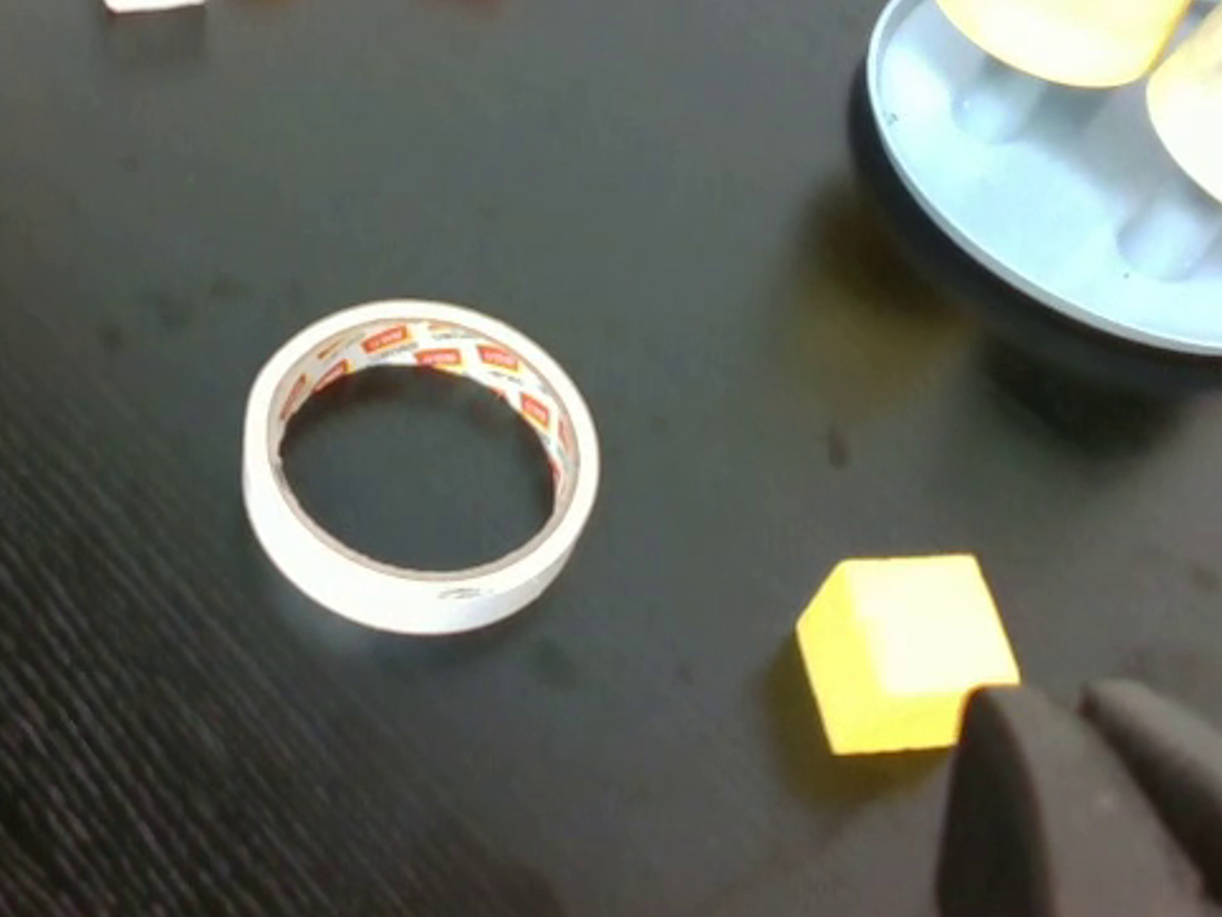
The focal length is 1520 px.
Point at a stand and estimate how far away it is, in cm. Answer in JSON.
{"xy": [1006, 190], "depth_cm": 47.6}
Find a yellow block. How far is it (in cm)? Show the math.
Position in the image: (902, 647)
Edges: (809, 682), (1001, 620)
Size in pixels = √((1001 - 809)² + (682 - 620)²) = 202 px
Actual size ≈ 4.6 cm
Depth = focal length · actual size / size in pixels = 1520 · 4.6 / 202 = 34.6 cm
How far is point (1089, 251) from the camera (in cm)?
46.7
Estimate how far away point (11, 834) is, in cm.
32.0
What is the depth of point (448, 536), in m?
0.377
